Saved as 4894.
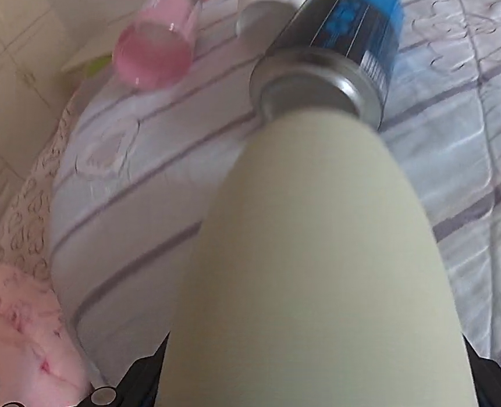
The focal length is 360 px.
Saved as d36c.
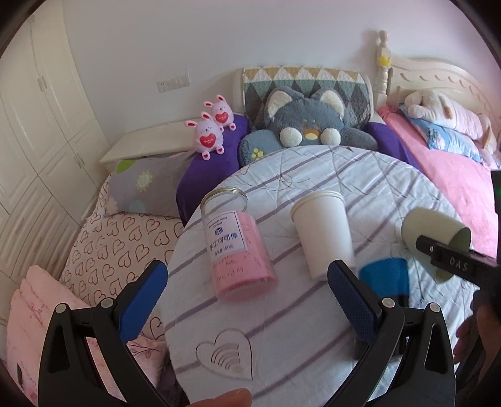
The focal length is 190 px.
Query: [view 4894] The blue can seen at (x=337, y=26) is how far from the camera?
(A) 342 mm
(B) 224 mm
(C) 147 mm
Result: C
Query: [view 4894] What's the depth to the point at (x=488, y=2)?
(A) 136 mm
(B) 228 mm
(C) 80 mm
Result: B
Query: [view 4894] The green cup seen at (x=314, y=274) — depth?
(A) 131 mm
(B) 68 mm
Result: B
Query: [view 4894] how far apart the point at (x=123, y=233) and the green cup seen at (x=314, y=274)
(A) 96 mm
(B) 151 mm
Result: B
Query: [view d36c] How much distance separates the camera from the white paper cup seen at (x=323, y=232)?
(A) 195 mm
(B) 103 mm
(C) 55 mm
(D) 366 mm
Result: A
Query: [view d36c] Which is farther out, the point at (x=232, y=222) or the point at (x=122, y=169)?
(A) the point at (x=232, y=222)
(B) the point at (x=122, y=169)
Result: B
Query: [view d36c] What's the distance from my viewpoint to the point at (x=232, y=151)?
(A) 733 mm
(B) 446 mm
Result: A
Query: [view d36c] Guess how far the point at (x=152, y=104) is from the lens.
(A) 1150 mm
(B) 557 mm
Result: A
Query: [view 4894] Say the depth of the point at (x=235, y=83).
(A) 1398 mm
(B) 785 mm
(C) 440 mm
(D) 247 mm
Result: D
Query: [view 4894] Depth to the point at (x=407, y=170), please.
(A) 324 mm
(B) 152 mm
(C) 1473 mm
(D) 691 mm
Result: B
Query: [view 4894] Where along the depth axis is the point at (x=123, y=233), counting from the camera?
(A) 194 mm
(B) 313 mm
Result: A
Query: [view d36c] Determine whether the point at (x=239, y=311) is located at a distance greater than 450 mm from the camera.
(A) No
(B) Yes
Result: A
